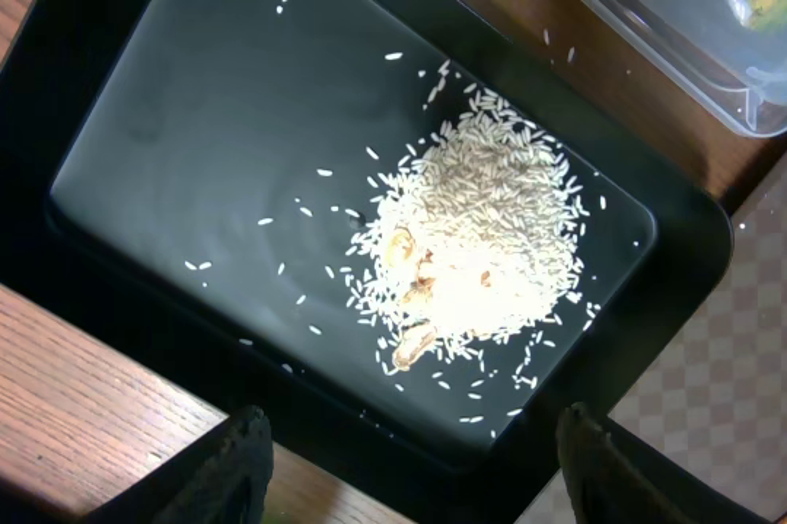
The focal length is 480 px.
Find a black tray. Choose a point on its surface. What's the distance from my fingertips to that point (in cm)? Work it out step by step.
Where the fingertips would meet: pixel (407, 430), depth ≈ 9.5 cm
Black tray: pixel (426, 463), depth ≈ 24.5 cm
Forward = object depth - fingertip depth = 24.5 - 9.5 = 15.0 cm
Right of the fingertips ≈ 0.8 cm
Down from the fingertips ≈ 7.1 cm
Total distance = √(forward² + right² + down²) = √(15.0² + 0.8² + 7.1²) = 16.6 cm
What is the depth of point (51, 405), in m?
0.238
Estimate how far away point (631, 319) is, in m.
0.221
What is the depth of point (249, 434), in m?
0.090
